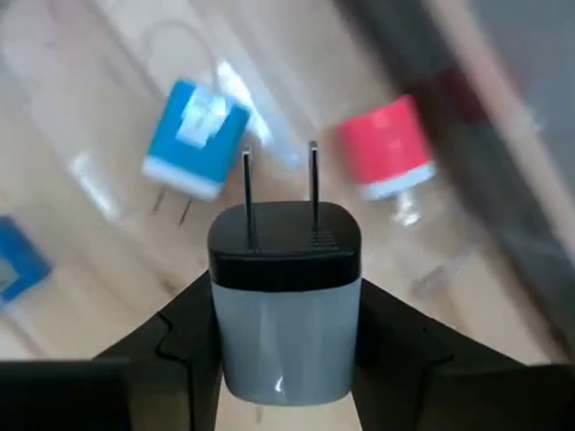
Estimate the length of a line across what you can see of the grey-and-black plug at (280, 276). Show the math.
Physical span ≈ 2.8 cm
Edges: (211, 276), (361, 276)
Apparent span = 361 - 211 = 150 px
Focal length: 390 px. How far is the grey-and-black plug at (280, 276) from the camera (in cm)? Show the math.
Distance from the camera = focal length × physical span / apparent span = 390 × 2.8 / 150 = 7.3 cm
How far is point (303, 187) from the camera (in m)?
0.188
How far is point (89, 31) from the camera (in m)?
0.174
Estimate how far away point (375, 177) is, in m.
0.157
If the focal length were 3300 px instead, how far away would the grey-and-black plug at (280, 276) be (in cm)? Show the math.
Distance from the camera = focal length × physical span / apparent span = 3300 × 2.8 / 150 = 61.6 cm
